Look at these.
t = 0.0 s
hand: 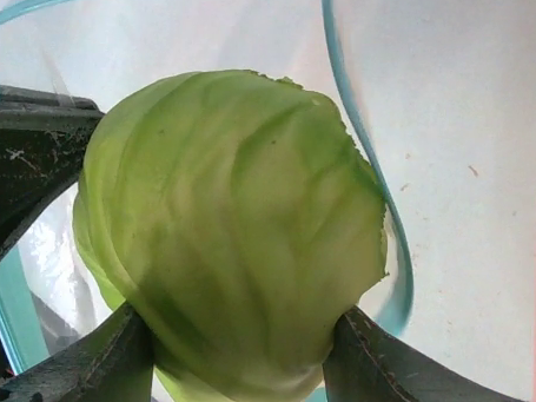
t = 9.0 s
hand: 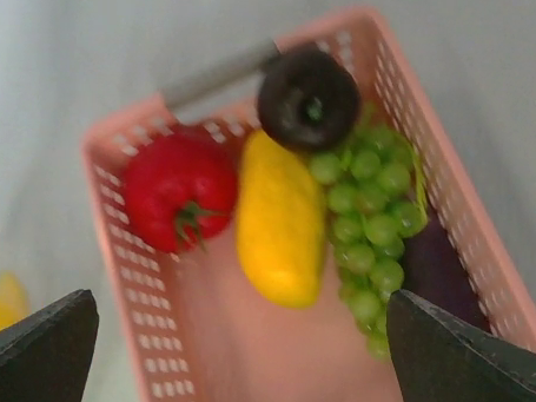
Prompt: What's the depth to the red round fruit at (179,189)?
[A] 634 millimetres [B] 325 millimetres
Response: B

